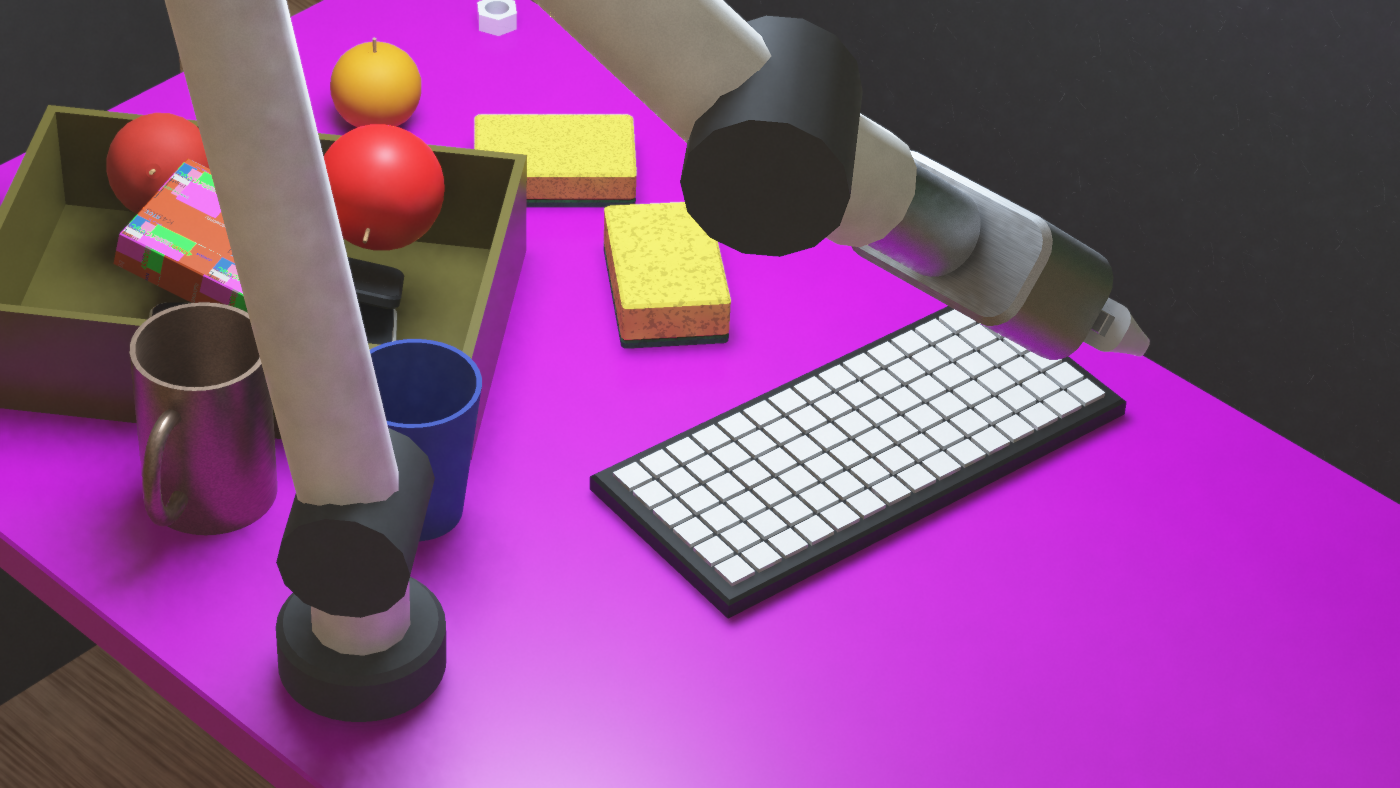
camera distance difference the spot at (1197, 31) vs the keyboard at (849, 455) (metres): 0.30
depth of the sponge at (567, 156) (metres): 2.06
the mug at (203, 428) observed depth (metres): 1.77
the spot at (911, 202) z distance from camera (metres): 1.38
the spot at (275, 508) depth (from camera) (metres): 1.84
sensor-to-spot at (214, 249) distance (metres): 1.88
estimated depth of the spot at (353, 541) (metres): 1.64
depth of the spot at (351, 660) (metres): 1.70
